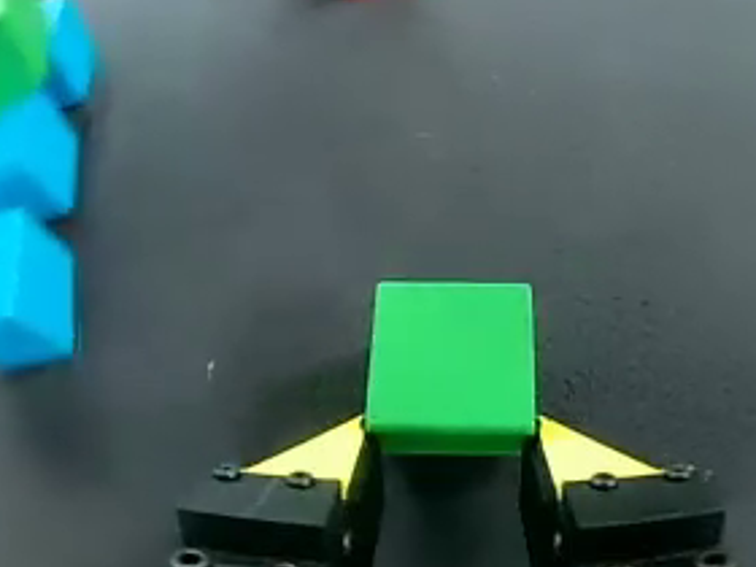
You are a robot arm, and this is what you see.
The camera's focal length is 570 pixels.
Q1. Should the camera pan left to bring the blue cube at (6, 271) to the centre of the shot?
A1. Yes

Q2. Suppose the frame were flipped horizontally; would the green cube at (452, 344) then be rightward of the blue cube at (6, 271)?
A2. No

